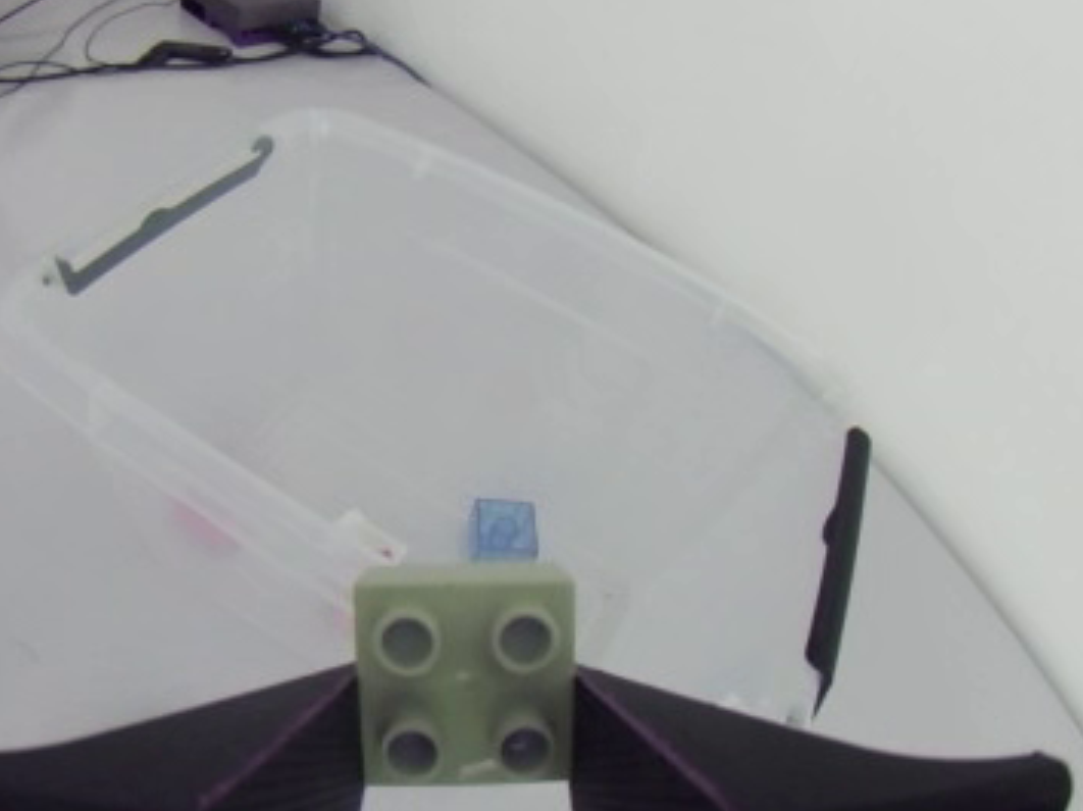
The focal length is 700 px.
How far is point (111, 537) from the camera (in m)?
0.335
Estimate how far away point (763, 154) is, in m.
0.463
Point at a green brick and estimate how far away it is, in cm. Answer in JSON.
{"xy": [472, 693], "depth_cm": 9.6}
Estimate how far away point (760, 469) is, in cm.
28.1
